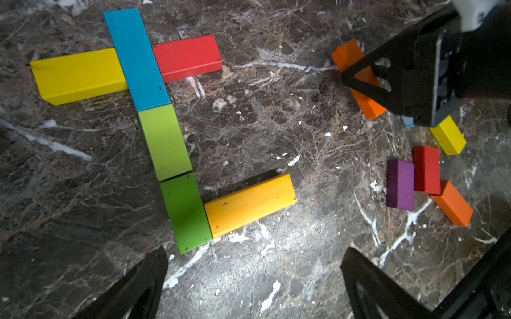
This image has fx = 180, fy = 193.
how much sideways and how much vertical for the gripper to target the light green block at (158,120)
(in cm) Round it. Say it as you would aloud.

eight centimetres left, four centimetres up

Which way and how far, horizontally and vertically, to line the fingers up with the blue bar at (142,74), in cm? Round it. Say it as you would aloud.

ten centimetres left, eight centimetres up

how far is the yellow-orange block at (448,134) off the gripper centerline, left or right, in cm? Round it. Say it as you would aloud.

twenty-nine centimetres right

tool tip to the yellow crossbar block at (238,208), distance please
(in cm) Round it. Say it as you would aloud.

seven centimetres

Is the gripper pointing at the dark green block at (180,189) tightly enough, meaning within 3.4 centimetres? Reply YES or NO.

NO

